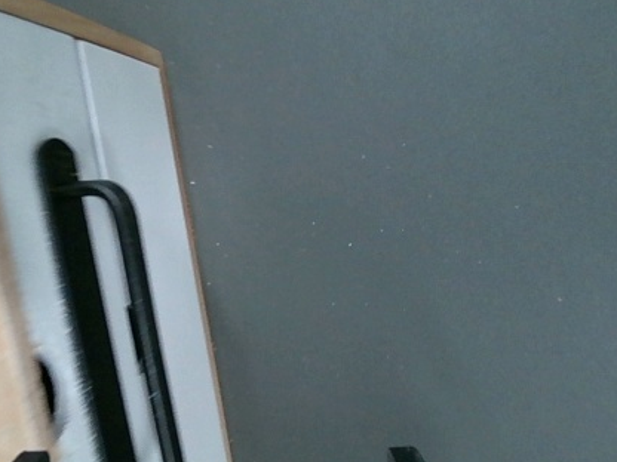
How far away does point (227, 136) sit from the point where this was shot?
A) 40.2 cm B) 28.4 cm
A
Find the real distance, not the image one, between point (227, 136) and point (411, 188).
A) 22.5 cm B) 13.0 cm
B
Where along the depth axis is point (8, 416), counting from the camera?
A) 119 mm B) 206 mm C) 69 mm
B
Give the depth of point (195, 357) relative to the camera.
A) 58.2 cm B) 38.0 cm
B
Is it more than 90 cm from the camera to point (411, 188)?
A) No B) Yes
A
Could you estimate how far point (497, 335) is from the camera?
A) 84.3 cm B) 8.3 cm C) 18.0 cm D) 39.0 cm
D
